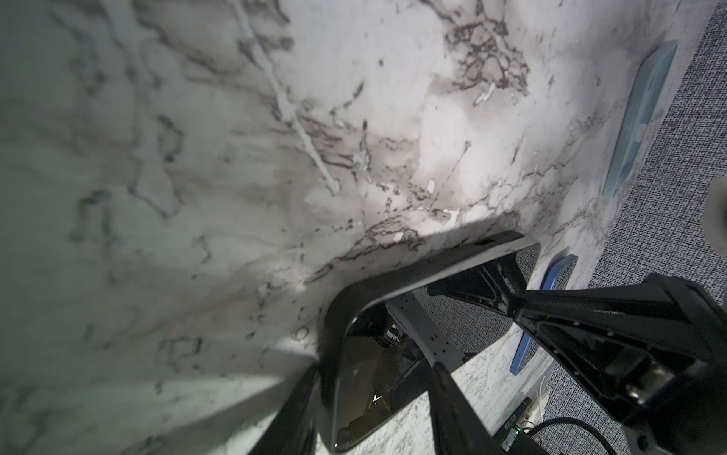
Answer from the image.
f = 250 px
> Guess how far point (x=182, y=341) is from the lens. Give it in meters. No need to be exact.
The depth is 0.06m.
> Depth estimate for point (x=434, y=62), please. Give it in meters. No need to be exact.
That's 0.08m.
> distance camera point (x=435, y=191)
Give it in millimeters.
Somewhere near 106mm.
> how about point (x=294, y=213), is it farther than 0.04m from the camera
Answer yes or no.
Yes
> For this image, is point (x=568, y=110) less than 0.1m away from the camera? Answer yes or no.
No
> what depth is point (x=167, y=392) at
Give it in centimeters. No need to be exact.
Looks like 6cm.
